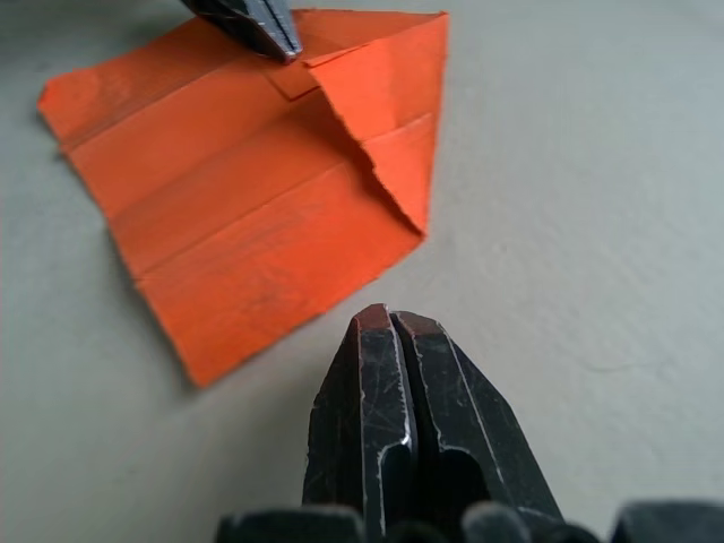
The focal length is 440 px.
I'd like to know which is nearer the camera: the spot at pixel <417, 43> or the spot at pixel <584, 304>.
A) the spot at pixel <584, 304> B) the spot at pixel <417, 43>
A)
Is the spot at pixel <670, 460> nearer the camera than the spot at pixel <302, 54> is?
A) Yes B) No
A)
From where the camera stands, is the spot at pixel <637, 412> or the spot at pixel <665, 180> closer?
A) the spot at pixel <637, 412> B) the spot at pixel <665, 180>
A)
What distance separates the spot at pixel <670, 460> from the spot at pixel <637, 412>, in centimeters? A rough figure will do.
1 cm
